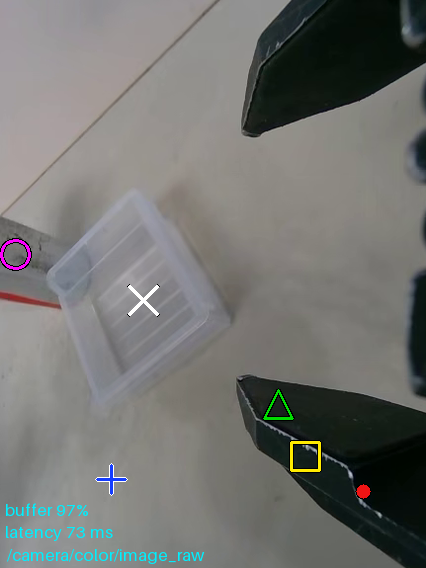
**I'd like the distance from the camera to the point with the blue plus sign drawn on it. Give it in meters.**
0.250 m

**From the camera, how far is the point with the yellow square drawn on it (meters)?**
0.063 m

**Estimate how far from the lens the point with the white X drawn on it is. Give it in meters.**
0.268 m

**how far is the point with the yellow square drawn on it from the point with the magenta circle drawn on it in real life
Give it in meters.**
0.245 m

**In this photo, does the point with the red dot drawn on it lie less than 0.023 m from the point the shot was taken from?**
No

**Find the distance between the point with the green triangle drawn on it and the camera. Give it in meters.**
0.080 m

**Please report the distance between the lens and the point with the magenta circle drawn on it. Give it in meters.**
0.255 m

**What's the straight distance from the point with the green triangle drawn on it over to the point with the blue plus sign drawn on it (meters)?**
0.214 m

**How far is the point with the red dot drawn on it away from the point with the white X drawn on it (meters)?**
0.225 m

